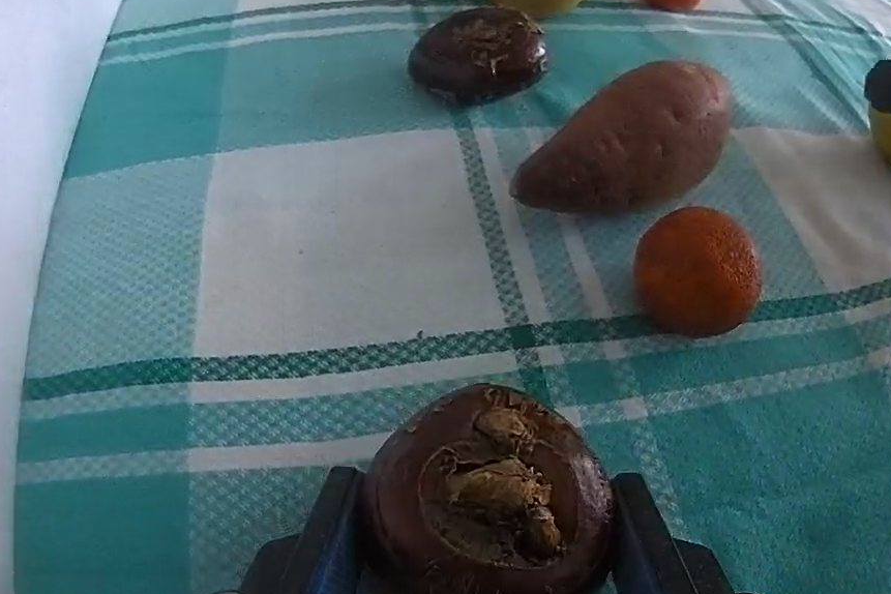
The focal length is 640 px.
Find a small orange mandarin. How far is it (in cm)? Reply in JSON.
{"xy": [694, 257], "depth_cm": 14.2}
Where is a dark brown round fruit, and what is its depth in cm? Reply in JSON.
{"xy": [487, 499], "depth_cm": 10.0}
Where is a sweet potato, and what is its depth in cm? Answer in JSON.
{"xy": [648, 135], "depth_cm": 15.7}
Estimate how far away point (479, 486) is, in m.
0.10
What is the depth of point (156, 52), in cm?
21.8
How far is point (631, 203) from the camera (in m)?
0.16
